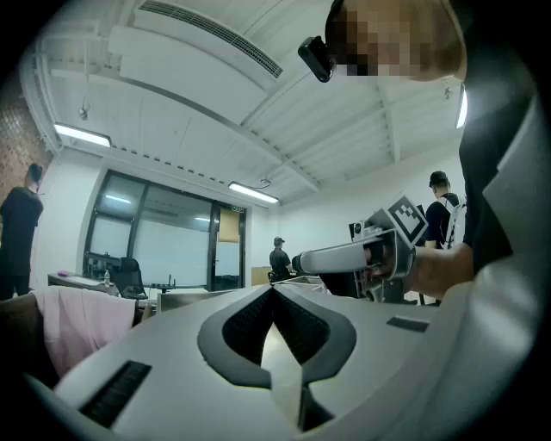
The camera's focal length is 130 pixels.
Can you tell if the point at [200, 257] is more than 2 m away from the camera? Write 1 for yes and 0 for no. 1
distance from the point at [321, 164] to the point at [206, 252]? roughly 3.25 m
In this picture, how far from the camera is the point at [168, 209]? roughly 2.39 m
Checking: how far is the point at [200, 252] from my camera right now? roughly 2.73 m
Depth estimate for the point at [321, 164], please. roughly 2.49 m
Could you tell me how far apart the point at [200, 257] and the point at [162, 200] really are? roughly 1.55 m
